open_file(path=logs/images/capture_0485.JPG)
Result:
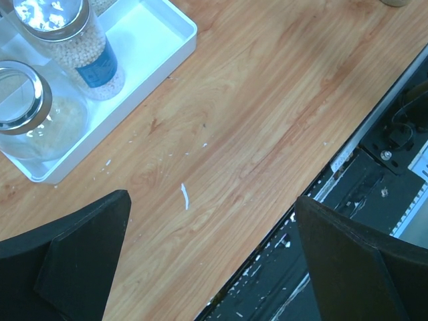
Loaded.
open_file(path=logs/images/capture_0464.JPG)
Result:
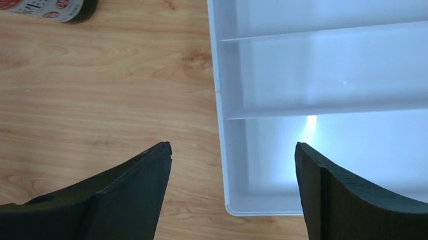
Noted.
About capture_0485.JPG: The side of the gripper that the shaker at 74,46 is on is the left.
